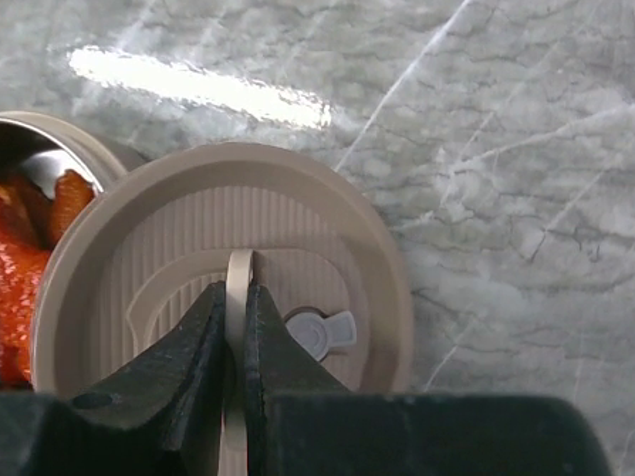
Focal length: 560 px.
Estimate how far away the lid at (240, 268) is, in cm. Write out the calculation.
Physical size ≈ 9.8 cm
Edge pixels: (45, 272), (402, 266)
Size in the image = √((402 - 45)² + (272 - 266)²) = 357 px
Distance = focal length · physical size / size in the image = 560 · 9.8 / 357 = 15.4 cm
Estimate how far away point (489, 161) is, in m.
0.202
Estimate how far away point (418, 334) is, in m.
0.209
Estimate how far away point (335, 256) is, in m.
0.161
